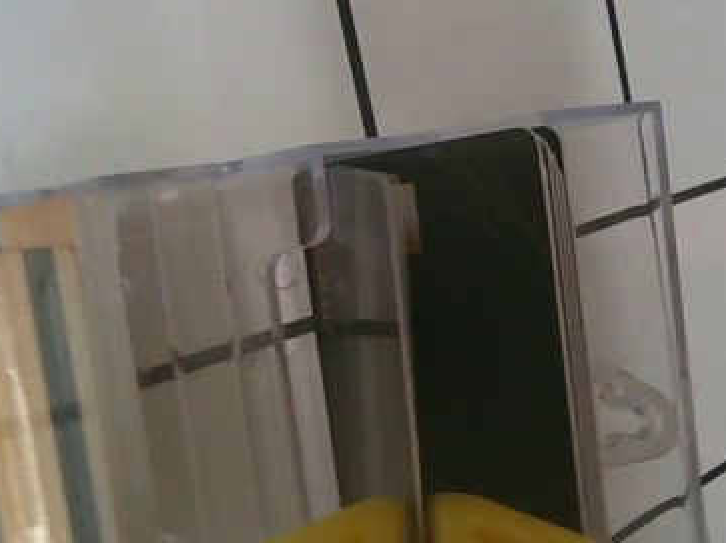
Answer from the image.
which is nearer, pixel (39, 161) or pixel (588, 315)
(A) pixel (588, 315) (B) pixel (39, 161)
(B)
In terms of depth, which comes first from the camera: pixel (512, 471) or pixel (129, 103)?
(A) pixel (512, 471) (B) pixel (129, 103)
(A)
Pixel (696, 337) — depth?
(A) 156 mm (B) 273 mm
(B)
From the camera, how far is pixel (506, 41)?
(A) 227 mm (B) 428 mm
(A)
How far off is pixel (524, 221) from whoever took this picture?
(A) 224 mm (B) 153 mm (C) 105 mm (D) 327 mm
(C)
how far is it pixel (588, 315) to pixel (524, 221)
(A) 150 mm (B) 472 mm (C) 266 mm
(A)
